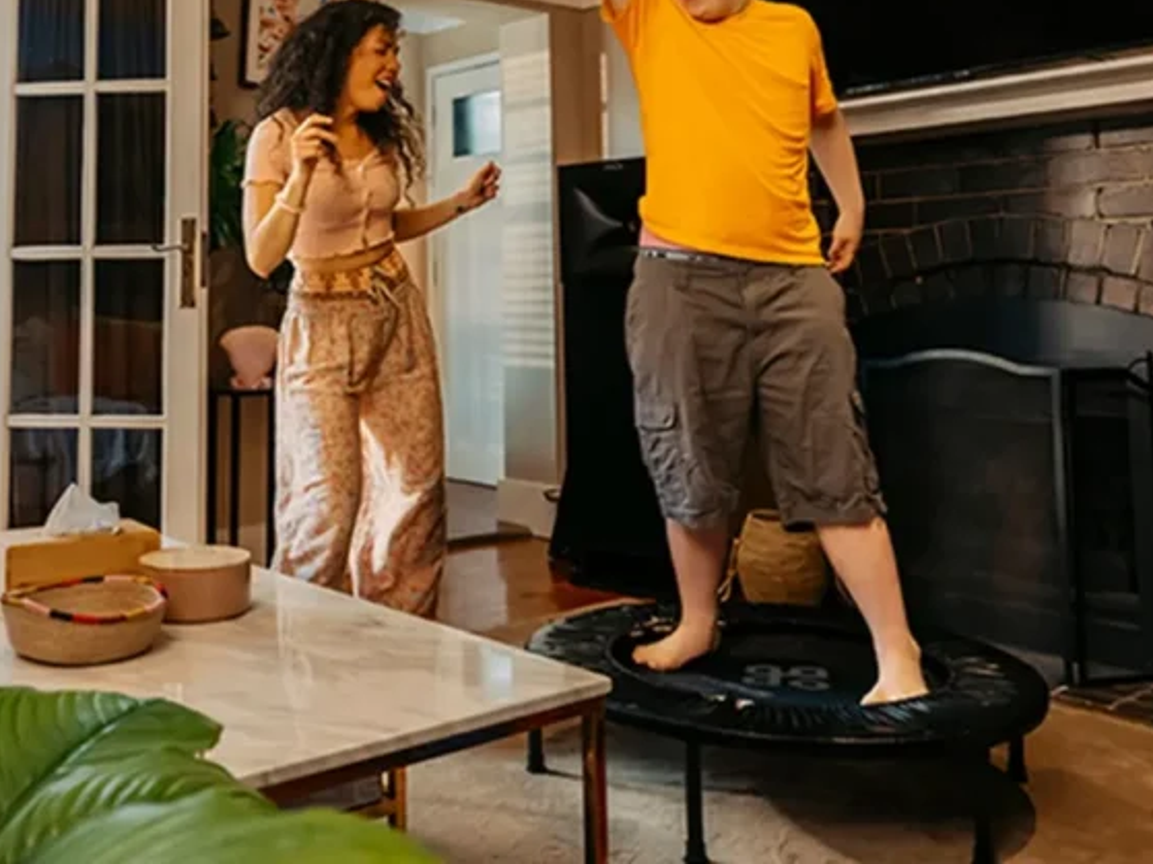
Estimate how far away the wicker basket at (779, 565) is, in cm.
306.1
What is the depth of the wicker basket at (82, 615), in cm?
133.3
